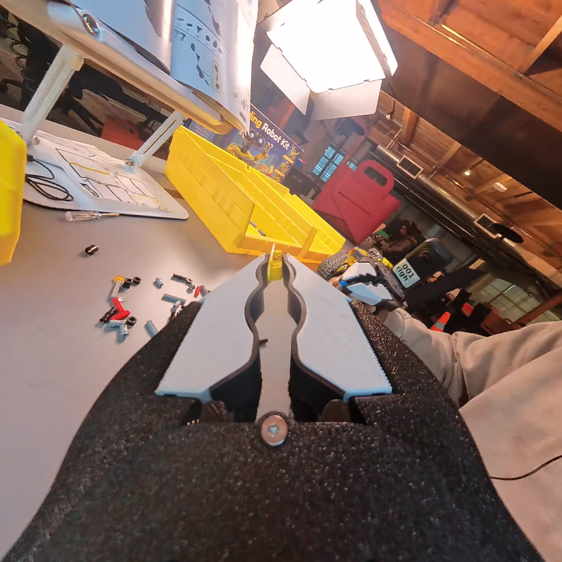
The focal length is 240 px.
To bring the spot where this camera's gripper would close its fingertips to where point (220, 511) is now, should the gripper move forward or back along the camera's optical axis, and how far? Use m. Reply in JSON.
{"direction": "back", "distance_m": 0.112}

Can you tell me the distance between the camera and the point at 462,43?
2.956 meters

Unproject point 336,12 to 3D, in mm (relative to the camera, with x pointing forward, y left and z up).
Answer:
(456, -108, 519)

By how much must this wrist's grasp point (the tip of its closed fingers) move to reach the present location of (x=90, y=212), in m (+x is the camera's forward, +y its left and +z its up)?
(0.116, 0.216, 0.064)

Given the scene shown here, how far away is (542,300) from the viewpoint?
4938mm

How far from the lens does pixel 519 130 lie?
9.648ft

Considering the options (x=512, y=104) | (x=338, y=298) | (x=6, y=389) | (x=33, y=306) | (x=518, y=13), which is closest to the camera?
(x=338, y=298)

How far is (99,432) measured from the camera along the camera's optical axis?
0.055 m

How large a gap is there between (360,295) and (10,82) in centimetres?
295.1

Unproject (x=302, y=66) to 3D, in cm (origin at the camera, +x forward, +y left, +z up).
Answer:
(63.4, -5.9, 57.6)

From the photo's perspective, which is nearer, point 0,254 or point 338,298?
point 338,298

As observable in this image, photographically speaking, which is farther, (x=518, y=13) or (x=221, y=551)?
(x=518, y=13)

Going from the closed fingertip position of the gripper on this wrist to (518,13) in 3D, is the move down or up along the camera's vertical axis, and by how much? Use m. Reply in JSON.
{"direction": "up", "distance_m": 2.857}

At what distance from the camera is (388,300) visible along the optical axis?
0.322 m

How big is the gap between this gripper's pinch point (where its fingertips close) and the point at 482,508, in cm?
12.8

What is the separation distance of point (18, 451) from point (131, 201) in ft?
0.969

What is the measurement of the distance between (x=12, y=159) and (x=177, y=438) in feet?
0.591

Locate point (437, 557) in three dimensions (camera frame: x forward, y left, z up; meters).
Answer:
(0.037, -0.025, -0.043)

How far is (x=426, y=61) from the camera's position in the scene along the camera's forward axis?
3.160 m

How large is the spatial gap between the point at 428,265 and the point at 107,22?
1.431 feet

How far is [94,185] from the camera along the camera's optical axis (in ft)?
0.950

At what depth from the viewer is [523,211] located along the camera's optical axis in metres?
4.950

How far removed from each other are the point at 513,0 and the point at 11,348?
180.96 inches

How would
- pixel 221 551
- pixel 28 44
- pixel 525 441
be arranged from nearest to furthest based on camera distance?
pixel 221 551, pixel 525 441, pixel 28 44

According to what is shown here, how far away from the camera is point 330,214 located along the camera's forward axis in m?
1.140

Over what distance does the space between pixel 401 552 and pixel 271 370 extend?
9.29 inches
